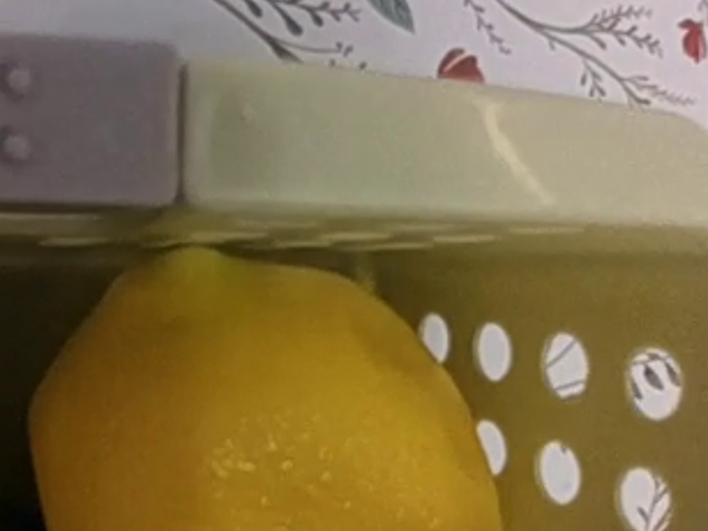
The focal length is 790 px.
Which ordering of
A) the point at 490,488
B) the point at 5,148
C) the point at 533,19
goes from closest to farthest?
1. the point at 5,148
2. the point at 490,488
3. the point at 533,19

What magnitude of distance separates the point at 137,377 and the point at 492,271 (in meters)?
0.055

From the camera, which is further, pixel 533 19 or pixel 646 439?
pixel 533 19

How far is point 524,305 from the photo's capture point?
10.7cm

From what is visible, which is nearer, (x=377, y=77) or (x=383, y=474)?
(x=377, y=77)

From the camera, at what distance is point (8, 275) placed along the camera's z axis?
11.9 cm

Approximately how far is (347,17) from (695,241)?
9.2 cm

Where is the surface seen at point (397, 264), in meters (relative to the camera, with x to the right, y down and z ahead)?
(0.008, 0.000, 0.140)

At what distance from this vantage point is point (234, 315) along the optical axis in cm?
8.3

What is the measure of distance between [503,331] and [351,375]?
3.7cm

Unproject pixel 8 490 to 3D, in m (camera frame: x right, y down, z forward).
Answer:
(-0.058, 0.039, 0.121)

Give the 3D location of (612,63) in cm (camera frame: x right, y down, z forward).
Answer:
(6.2, -4.7, 17.5)

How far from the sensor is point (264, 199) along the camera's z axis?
0.052 metres

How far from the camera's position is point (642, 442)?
88 mm

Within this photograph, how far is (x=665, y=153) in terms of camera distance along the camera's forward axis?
0.218ft

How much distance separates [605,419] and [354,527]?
0.115ft

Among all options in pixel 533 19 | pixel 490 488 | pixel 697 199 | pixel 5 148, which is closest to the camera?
pixel 5 148

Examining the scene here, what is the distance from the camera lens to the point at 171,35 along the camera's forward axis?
13.1cm

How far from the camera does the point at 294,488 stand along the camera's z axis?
79 mm

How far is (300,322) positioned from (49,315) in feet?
0.192

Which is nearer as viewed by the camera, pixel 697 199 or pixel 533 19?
pixel 697 199

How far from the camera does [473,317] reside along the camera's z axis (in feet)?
0.397
